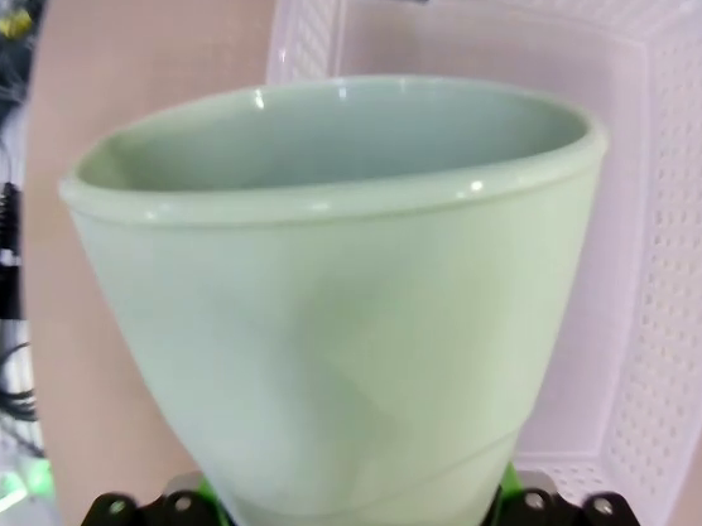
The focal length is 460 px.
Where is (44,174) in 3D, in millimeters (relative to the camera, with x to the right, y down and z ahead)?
(-206, -63, 258)

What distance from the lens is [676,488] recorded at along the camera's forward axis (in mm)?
166

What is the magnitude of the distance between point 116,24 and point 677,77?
0.344 m

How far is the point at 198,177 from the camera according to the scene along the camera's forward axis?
0.103 meters

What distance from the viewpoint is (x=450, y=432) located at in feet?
0.206

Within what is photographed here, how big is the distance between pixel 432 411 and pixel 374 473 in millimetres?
15

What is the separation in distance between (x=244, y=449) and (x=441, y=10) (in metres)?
0.256

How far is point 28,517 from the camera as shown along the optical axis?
39.4cm

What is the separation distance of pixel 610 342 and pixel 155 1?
0.355 meters

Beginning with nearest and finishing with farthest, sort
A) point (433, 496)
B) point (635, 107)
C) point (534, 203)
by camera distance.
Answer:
1. point (534, 203)
2. point (433, 496)
3. point (635, 107)

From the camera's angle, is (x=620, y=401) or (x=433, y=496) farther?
(x=620, y=401)

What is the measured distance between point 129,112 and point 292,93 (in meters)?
0.196

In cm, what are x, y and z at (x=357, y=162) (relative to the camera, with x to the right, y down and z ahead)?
(0.2, -2.5, 11.4)

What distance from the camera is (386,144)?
0.111 metres

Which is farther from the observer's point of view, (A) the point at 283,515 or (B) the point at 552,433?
(B) the point at 552,433

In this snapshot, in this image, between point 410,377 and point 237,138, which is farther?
point 237,138

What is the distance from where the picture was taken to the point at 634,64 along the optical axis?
0.229 metres

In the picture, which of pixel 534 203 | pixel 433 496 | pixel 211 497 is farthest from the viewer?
pixel 211 497

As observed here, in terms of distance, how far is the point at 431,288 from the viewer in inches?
1.91

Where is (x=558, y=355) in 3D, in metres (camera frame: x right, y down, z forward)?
(0.120, 0.052, 0.242)

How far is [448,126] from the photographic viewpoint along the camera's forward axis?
10.1 cm

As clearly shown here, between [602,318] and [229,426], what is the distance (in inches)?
9.53

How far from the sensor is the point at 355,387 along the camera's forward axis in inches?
2.13
